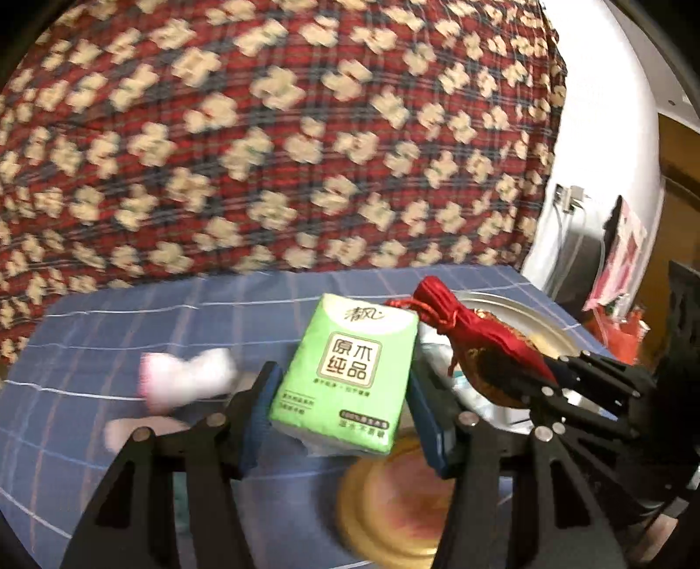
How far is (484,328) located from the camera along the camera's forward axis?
5.60 inches

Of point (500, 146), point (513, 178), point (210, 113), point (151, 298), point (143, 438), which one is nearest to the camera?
point (143, 438)

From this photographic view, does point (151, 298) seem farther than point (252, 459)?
Yes

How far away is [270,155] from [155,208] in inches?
8.14

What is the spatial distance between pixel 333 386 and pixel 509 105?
2.282 ft

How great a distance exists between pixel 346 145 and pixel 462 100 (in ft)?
0.93

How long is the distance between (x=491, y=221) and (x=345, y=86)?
47.8 centimetres

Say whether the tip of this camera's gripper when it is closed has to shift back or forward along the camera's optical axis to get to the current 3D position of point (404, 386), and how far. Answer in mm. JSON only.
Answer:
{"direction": "back", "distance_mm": 32}

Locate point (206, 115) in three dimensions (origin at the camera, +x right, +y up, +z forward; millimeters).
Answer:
(-199, 268, 286)

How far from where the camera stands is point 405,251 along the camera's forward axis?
569 mm

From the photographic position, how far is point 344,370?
0.10 metres

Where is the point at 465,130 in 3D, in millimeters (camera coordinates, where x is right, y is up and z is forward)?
(260, 357, 441)

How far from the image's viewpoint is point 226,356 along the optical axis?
0.835ft

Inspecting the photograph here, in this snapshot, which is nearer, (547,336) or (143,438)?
(143,438)

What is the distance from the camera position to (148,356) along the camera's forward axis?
209 millimetres

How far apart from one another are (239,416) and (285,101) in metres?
0.41

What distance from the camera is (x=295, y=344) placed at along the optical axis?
1.124 feet

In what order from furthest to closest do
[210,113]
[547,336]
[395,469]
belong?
[547,336], [210,113], [395,469]

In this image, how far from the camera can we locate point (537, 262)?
74.1 centimetres

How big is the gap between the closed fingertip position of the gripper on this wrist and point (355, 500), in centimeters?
10.1

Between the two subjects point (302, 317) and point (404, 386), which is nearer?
point (404, 386)

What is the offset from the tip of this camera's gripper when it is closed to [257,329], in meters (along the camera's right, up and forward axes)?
(-0.117, -0.008, 0.225)

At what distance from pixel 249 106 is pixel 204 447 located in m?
0.42

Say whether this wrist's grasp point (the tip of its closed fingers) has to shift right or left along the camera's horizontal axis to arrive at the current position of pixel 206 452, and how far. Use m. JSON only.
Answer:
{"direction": "left", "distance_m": 0.038}

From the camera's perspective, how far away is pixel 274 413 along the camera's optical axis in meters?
0.09

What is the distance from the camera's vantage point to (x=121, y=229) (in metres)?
0.33

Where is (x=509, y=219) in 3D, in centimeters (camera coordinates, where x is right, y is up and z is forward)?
(45.4, 21.8, 60.3)
